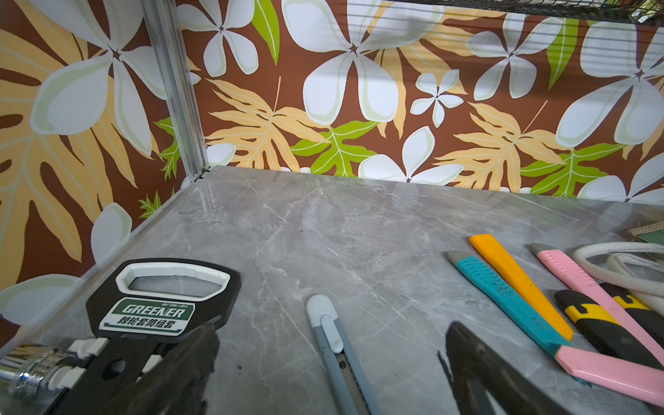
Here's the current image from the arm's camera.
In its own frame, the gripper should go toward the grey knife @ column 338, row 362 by 0.007m to the right and 0.116m down.
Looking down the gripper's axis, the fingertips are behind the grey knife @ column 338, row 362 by 0.060m.
